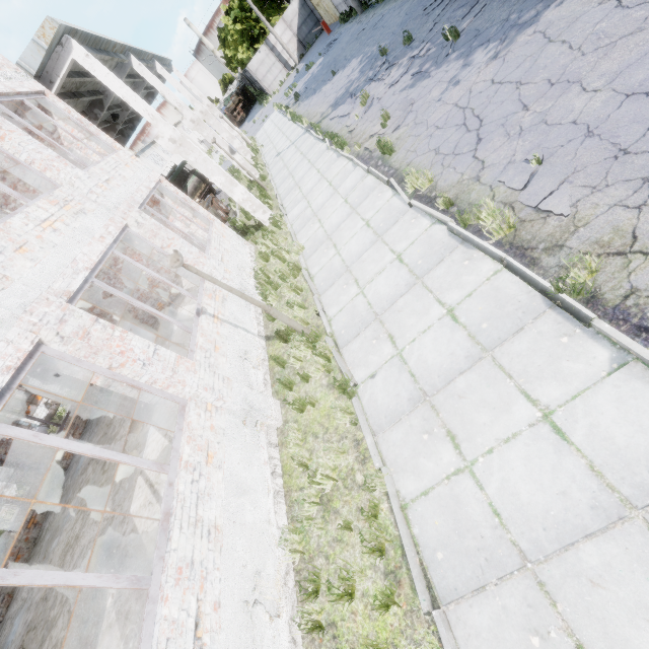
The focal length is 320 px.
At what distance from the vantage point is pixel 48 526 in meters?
10.4

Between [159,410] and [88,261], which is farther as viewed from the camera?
[159,410]

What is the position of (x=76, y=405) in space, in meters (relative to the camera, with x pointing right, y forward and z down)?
(-11.06, 14.47, 3.59)

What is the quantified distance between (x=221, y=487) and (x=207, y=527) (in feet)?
2.00

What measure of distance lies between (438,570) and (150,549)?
15.3 ft

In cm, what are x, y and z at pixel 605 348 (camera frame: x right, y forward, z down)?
(293, 338, 25)

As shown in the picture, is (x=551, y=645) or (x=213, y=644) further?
(x=213, y=644)

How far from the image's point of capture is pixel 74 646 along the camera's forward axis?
5.57 m

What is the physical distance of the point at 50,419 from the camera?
30297mm

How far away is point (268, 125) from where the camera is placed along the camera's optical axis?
28656 mm

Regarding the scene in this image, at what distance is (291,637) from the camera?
13.3 ft

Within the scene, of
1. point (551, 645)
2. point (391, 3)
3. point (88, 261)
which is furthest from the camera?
point (391, 3)

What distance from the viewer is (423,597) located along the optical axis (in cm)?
330

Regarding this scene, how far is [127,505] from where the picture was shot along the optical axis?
22.6 feet

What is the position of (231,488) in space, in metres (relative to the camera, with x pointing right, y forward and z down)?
(-1.40, 4.88, 2.46)

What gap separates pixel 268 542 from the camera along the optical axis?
4.71m

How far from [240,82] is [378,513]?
62.4 metres

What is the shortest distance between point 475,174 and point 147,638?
8038 mm

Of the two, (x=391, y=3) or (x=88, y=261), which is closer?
(x=88, y=261)

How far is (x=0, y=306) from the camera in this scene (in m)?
4.00

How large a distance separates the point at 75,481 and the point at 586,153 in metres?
15.5

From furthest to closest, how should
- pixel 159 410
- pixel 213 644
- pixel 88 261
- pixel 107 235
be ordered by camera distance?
pixel 159 410 → pixel 107 235 → pixel 88 261 → pixel 213 644

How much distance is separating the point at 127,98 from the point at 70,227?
7.09m
